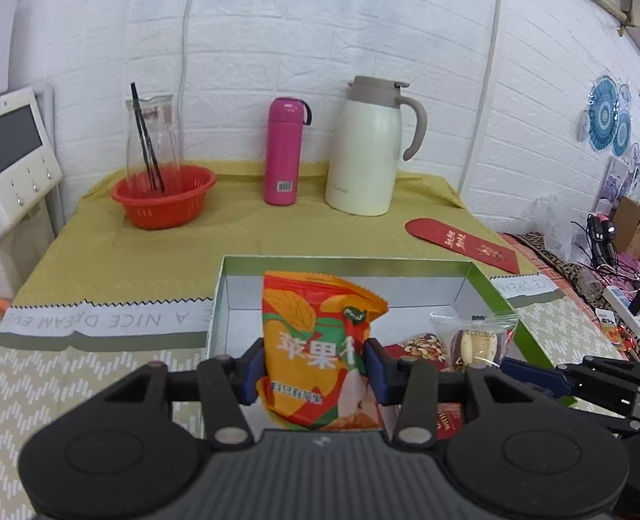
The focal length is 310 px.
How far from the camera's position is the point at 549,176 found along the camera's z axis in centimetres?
79.6

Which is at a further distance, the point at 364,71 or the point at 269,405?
the point at 364,71

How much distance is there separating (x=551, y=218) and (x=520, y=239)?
17.3cm

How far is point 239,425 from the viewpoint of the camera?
63 millimetres

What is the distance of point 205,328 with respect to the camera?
0.29m

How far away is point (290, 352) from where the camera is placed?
0.14 meters

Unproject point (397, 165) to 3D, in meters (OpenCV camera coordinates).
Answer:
(0.145, -0.178, 0.559)

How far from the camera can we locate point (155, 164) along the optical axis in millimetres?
428

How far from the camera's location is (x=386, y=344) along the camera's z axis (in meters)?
0.30

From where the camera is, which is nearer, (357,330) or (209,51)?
(357,330)

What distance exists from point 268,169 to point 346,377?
47.9cm

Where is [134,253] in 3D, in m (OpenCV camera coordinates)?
(-0.263, -0.011, 0.387)

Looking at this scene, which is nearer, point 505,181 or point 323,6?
point 323,6

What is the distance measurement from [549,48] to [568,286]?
26.70 inches

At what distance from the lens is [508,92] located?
61.2 centimetres

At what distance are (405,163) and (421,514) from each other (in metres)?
0.72

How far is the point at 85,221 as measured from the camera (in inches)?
17.37
